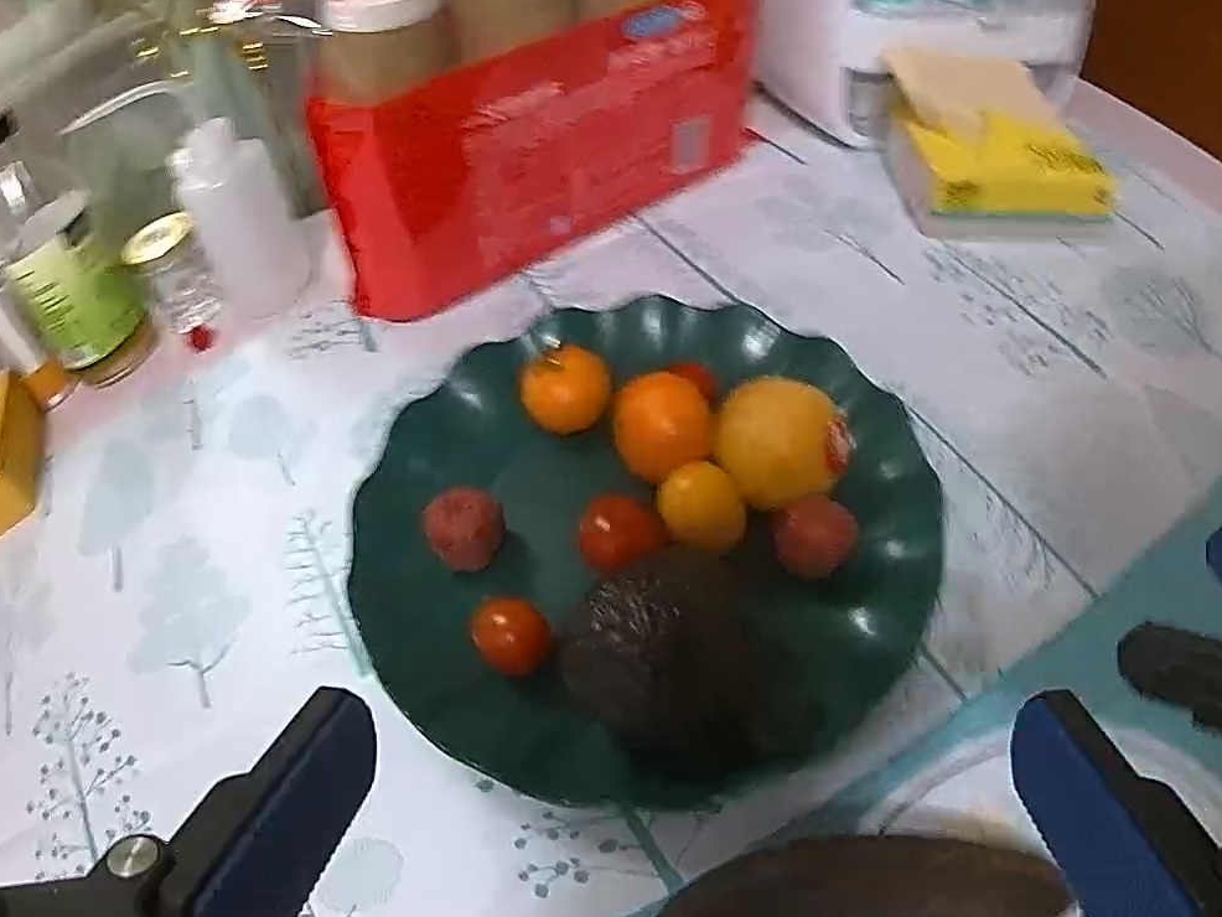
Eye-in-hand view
Q1. Distance of the yellow fruit @ <782, 431> relative to the avocado @ <664, 661>?
A1. I get 0.105 m.

Q2. For my lab report, what is the width of the yellow fruit @ <782, 431>?
A2. It measures about 0.052 m.

Q3. What's the distance to the yellow fruit @ <782, 431> from the camera position?
A3. The camera is 0.289 m from the yellow fruit @ <782, 431>.

Q4. Say the depth of the avocado.
A4. The camera is 0.228 m from the avocado.

